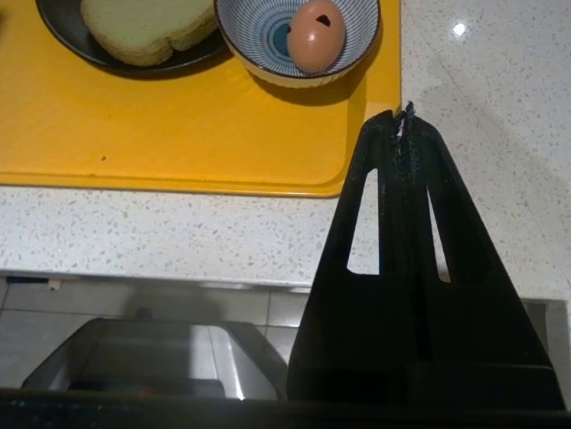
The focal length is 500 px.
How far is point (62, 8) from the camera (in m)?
0.401
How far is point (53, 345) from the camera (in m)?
1.120
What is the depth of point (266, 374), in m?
0.900
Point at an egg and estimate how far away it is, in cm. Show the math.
Pixel: (316, 34)
Endpoints: (287, 36), (344, 36)
Span in pixels = 344 - 287 = 57 px
Physical span: about 4.0 cm
Depth = focal length * physical span / span in pixels = 500 * 4.0 / 57 = 35.1 cm
